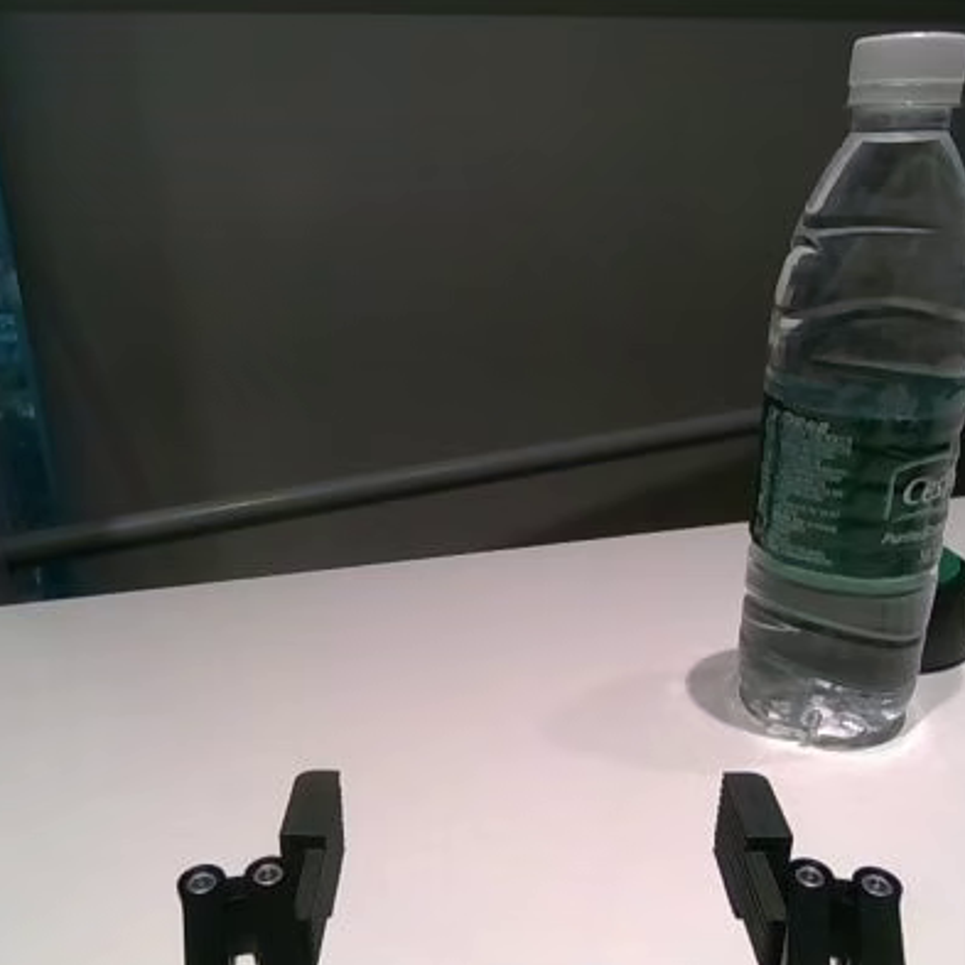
Would the dark green label go between two walls 10 centimeters apart?
=> yes
